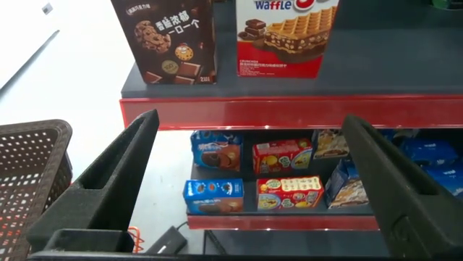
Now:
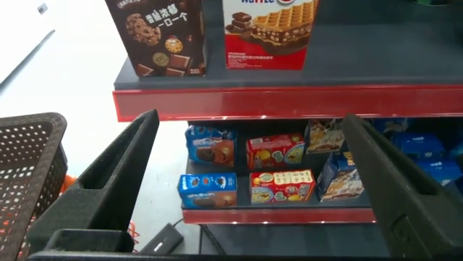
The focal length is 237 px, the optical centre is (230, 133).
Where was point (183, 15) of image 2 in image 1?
[195, 22]
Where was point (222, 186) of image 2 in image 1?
[228, 192]
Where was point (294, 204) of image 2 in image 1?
[300, 211]
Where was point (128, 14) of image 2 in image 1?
[137, 21]
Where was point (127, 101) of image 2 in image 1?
[134, 109]
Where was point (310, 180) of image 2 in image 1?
[318, 187]
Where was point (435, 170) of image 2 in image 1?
[449, 179]
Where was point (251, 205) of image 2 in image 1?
[257, 211]
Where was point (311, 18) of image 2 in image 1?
[329, 25]
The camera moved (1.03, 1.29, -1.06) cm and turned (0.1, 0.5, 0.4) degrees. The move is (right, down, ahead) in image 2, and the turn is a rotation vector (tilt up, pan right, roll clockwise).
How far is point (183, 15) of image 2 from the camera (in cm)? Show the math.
Same point in image 1: (195, 22)
Lens distortion: small
Without the rotation = (195, 22) rotated by (-0.1, -0.5, -0.4) degrees = (192, 23)
Disparity in x = 192 - 183 = 9 px, too small to triangulate
Depth by eye ≈ 23.3 cm
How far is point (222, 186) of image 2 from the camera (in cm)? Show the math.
Same point in image 1: (228, 192)
Lens distortion: small
Without the rotation = (228, 192) rotated by (-0.1, -0.5, -0.4) degrees = (226, 192)
Disparity in y = 192 - 186 = 6 px, too small to triangulate
Depth by eye ≈ 52.5 cm
